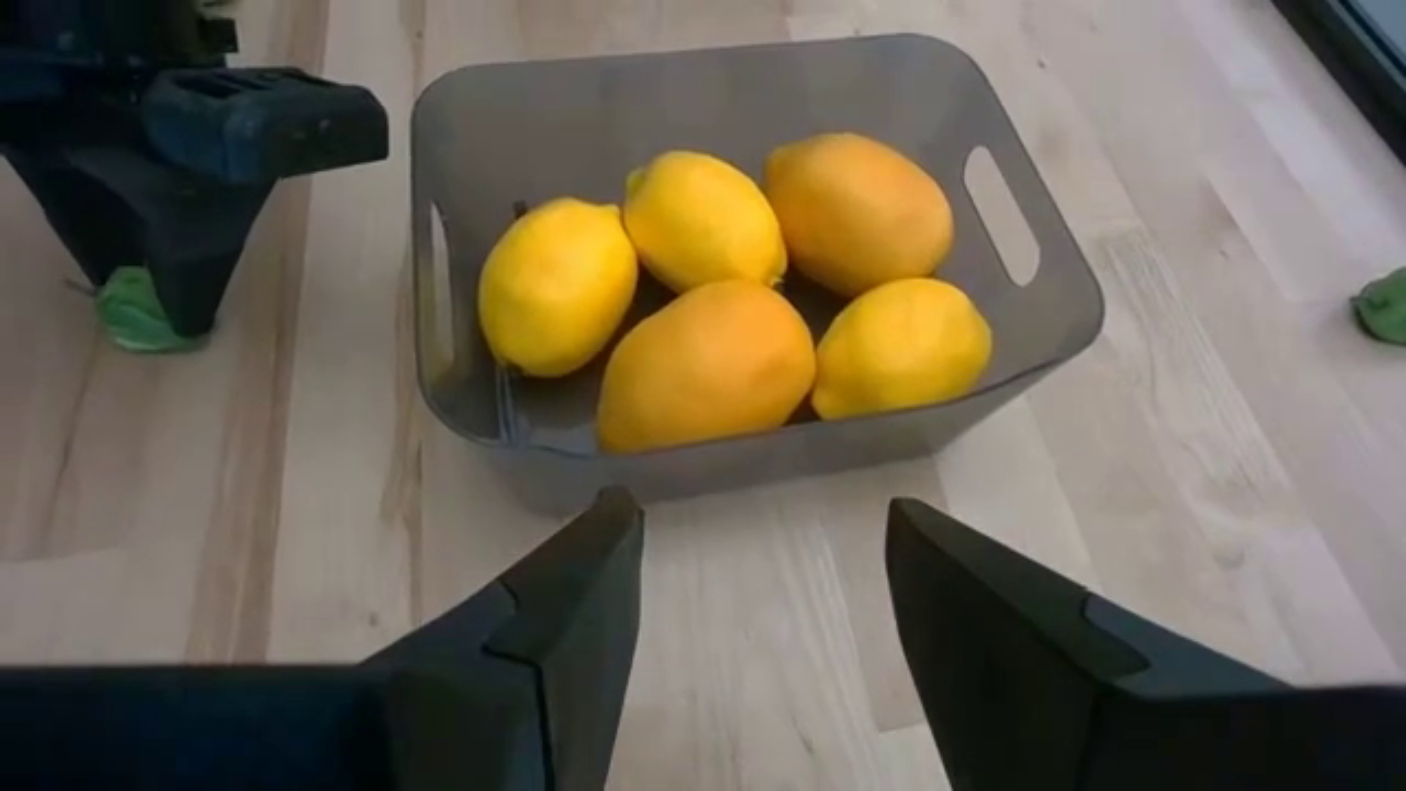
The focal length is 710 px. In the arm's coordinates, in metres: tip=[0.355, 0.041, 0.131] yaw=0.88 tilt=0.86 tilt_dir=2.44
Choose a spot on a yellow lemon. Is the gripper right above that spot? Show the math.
Yellow lemon: pixel (699, 218)
Going straight down, the gripper lands at: (734, 661)
Offset right in the image ~ -0.013 m
Offset up in the image ~ 0.140 m
Image right, in the arm's axes = (cos(yaw), sin(yaw)) = (cos(0.88), sin(0.88)) = (0.637, 0.771)
Image up, in the arm's axes = (-sin(yaw), cos(yaw)) = (-0.771, 0.637)
Move = offset right * image right + offset up * image up = -0.013 * (0.637, 0.771) + 0.140 * (-0.771, 0.637) = (-0.116, 0.079) m
Target = tip + move = (0.355, 0.041) + (-0.116, 0.079) = (0.239, 0.120) m
Length of the move = sqrt((-0.116)**2 + 0.079**2) = 0.140 m
Lined up (within 0.02 m)? 0.140 >= 0.02, so no
